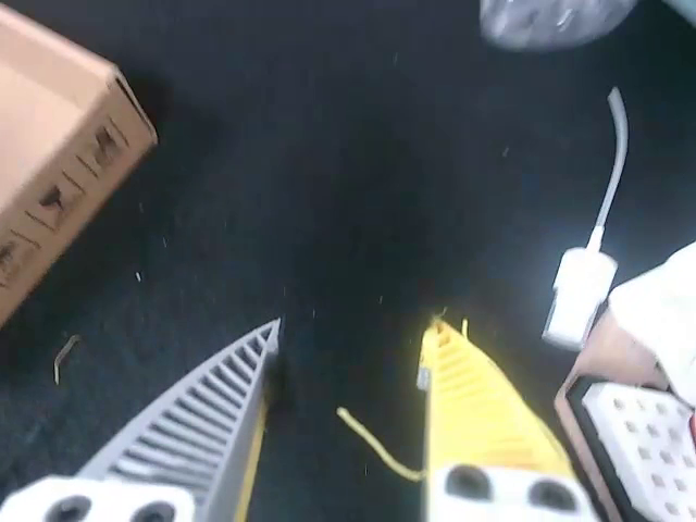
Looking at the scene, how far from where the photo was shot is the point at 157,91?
293mm

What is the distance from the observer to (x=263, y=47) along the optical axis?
30.2 cm

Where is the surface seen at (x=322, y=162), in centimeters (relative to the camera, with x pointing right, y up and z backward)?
(-0.8, 5.0, -27.0)

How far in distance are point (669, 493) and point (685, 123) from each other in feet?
0.632

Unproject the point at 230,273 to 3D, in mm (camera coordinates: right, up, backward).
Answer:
(-54, -10, -251)

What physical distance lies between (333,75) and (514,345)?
0.181 metres

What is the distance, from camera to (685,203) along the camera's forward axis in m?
0.253

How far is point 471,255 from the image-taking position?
24.8 cm

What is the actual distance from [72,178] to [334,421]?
0.558 ft

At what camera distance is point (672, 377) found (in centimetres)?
20.7

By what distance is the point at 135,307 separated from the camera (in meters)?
0.248

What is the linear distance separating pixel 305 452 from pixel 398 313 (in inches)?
3.01

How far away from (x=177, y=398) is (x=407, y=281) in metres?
0.162

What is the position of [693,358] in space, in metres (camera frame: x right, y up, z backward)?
(0.142, -0.042, -0.197)

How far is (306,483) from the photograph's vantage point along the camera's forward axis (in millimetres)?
216

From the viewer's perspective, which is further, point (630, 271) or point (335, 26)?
point (335, 26)

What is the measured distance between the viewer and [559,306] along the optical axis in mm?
235

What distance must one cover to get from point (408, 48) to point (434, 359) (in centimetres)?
23.2

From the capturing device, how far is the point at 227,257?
0.833ft
